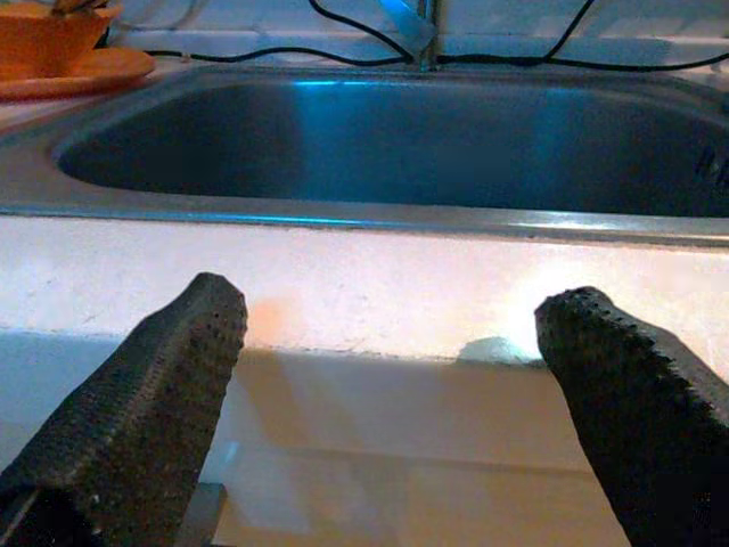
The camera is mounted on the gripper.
The additional distance from the camera to point x=432, y=376, beyond point x=209, y=427, is 3 centimeters.
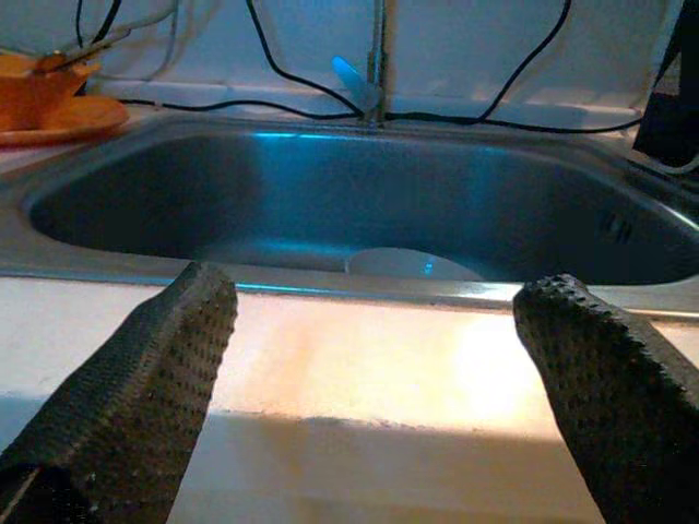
The additional distance from the camera to point x=324, y=298, beyond point x=451, y=437, is 6 centimeters.
